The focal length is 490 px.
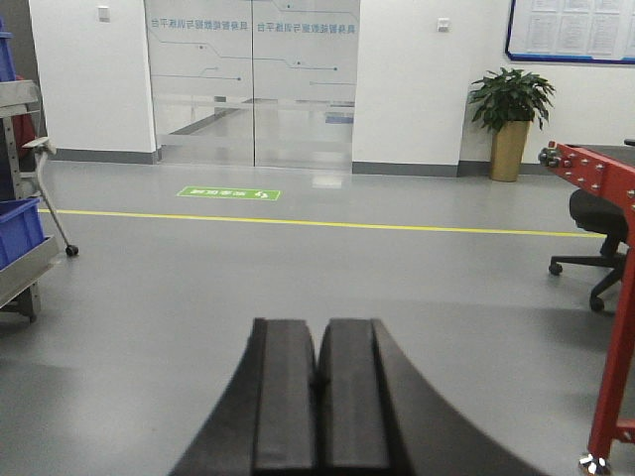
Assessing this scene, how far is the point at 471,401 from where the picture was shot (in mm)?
1521

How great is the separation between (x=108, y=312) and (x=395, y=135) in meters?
3.02

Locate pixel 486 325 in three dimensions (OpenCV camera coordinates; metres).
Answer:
(0.679, 0.409, 1.951)

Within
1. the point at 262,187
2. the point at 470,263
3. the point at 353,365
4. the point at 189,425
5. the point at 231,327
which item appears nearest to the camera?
the point at 353,365

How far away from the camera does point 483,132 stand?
4.38 meters

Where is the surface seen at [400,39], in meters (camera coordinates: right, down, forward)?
(0.702, -1.532, 4.075)

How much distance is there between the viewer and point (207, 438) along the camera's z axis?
0.08 meters

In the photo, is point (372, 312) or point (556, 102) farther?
point (556, 102)

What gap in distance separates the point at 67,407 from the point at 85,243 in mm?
1378

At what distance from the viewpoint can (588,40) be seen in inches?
165.02

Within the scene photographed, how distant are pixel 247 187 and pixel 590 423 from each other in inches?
113.13

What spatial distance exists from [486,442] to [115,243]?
2.81 metres

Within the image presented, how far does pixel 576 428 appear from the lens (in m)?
1.42

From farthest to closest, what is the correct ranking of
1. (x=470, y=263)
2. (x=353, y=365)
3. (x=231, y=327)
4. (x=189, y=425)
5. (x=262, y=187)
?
1. (x=262, y=187)
2. (x=470, y=263)
3. (x=231, y=327)
4. (x=189, y=425)
5. (x=353, y=365)

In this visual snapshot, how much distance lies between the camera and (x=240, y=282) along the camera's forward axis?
2259mm

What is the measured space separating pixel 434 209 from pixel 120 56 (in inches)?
116.56

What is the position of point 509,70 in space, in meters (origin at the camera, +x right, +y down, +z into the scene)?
(1.681, -1.325, 4.268)

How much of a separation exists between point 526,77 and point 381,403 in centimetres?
446.9

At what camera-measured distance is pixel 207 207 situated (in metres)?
3.31

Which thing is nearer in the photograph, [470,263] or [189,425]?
[189,425]

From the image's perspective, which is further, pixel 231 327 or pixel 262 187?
pixel 262 187

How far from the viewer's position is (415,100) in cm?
421.5

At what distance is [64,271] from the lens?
232.0 centimetres
